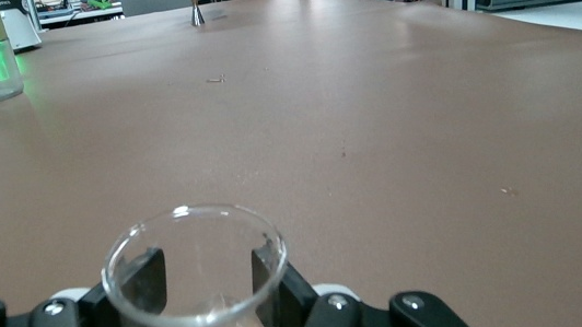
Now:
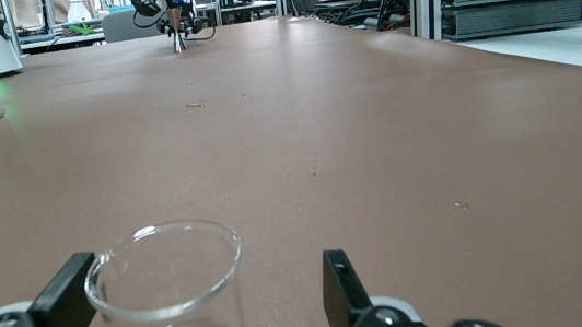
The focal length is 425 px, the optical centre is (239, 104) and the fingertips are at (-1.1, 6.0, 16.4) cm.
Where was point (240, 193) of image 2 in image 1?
[264, 174]
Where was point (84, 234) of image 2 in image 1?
[104, 216]
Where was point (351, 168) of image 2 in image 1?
[384, 149]
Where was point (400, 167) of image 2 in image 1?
[438, 149]
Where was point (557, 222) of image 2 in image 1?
out of view
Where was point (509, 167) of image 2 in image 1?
[560, 150]
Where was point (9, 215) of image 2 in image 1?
[27, 195]
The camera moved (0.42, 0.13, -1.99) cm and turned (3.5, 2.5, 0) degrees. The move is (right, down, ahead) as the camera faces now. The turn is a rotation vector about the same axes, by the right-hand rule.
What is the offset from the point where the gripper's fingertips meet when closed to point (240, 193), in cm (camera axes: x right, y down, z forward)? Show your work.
Match in image 1: (264, 174)
Lens distortion: small
With the camera's turn undone = (264, 174) rotated by (-3.5, -2.5, 0) degrees = (246, 201)
Disparity in y = 201 − 193 = 8 px, too small to triangulate
Estimated depth ≈ 31.0 cm
Right of the camera = (x − centre x) × depth / focal length = (240 − 239) × 31.0 / 425 = 0.1 cm
Down from the camera = (y − centre y) × depth / focal length = (193 − 104) × 31.0 / 425 = 6.5 cm
Offset = (right, down, depth) − fingertips = (0.1, 6.5, 31.0) − (-1.1, 6.0, 16.4) = (1.2, 0.5, 14.6) cm
If I closed now, would that point be between the fingertips? no
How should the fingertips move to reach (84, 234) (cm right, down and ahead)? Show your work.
Match in image 1: (104, 216)
Lens distortion: small
With the camera's turn undone = (104, 216) rotated by (-3.5, -2.5, 0) degrees = (81, 246)
Disparity in y = 246 − 234 = 12 px
Pixels from centre = 246 − 104 = 142 px
Depth = (focal length × move down − pixels from centre × move ahead) / disparity = (425 × 0.13 − 142 × (-1.99)) / 12 = (55.25 − (-282.58)) / 12 = 337.83 / 12 = 28.2 cm
Right of the camera = (x − centre x) × depth / focal length = (84 − 239) × 28.2 / 425 = -10.3 cm
Down from the camera = (y − centre y) × depth / focal length = (234 − 104) × 28.2 / 425 = 8.6 cm
Offset = (right, down, depth) − fingertips = (-10.3, 8.6, 28.2) − (-1.1, 6.0, 16.4) = (-9.2, 2.6, 11.8) cm
If I closed now, would that point be between the fingertips? no
